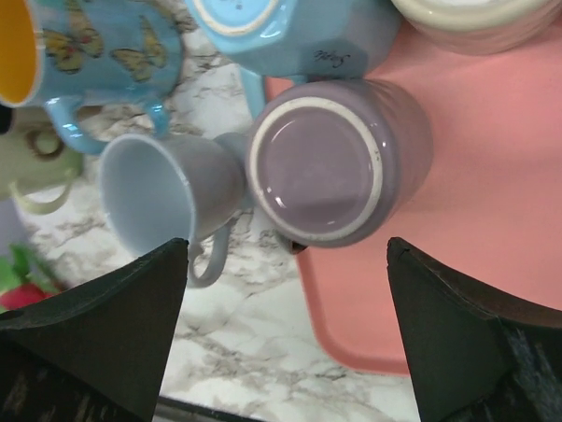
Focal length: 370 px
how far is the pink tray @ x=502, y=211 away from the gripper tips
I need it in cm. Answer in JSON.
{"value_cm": 14.7}

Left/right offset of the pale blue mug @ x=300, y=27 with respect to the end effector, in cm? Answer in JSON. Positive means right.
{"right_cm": 0.6}

